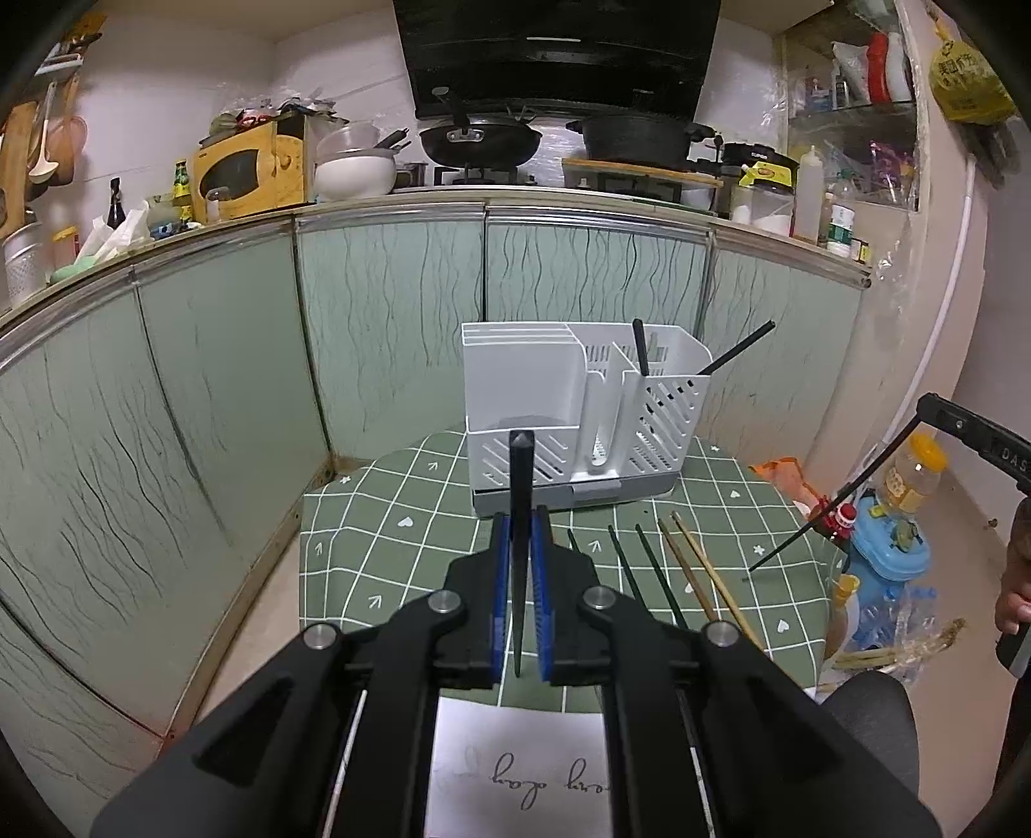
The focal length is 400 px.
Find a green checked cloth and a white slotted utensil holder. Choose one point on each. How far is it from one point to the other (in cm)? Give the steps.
Green checked cloth: at (381, 534), depth ~ 37.7 cm
White slotted utensil holder: at (613, 432), depth ~ 37.7 cm
Gap in the image plane ~ 25.4 cm
Depth gap = 37.7 - 37.7 = 0.0 cm
Distance = sqrt(gap in the image plane**2 + depth gap**2) = sqrt(25.4**2 + 0.0**2) = 25.4 cm
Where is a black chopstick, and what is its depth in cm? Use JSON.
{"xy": [678, 615], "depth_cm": 30.8}
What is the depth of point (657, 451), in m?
0.401
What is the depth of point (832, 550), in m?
0.385
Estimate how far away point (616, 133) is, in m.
0.748
